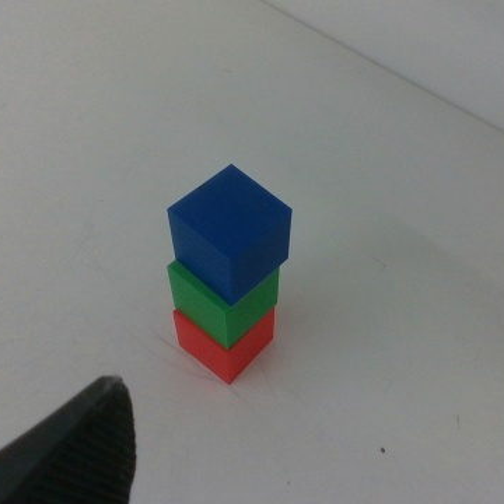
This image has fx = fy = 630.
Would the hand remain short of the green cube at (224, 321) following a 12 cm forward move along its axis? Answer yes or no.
Yes.

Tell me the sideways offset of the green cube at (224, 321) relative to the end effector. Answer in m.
About 0.050 m to the left.

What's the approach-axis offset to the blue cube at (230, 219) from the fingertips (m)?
It's 0.232 m.

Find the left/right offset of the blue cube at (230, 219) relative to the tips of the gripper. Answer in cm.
4.3 cm to the left.

